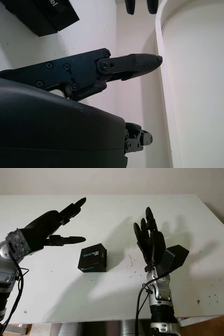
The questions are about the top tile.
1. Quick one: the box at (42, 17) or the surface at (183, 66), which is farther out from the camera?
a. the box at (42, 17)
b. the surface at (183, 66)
b
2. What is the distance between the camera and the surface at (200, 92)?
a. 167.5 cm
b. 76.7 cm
b
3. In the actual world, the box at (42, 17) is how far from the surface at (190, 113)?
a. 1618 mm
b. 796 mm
b
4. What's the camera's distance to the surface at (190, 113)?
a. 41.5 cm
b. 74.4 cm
b
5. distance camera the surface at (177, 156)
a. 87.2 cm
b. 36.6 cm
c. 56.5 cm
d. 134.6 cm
c
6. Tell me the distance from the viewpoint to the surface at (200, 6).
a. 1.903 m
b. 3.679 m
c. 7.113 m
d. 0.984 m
d
